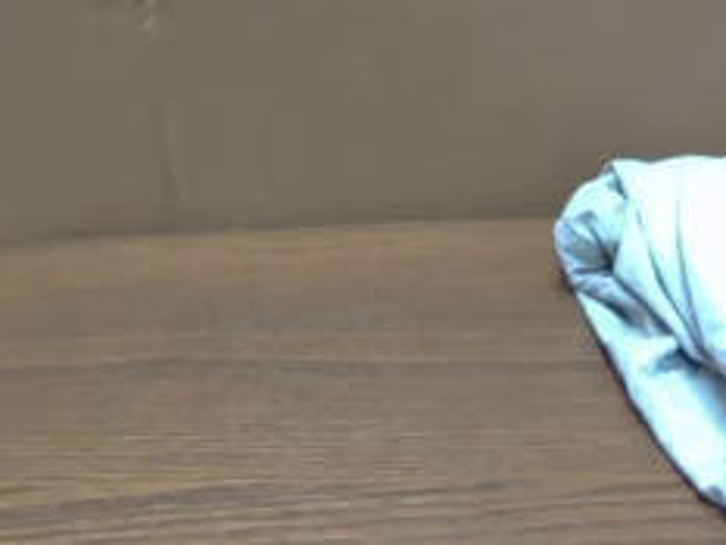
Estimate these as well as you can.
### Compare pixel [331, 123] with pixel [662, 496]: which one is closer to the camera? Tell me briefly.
I'd say pixel [662, 496].

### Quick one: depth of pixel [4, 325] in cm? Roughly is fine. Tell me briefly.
The depth is 54 centimeters.

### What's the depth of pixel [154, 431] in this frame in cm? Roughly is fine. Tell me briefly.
Pixel [154, 431] sits about 44 centimeters away.

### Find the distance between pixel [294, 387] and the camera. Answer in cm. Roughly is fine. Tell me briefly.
47 centimeters.

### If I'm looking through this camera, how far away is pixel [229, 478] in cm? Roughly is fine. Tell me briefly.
Approximately 41 centimeters.

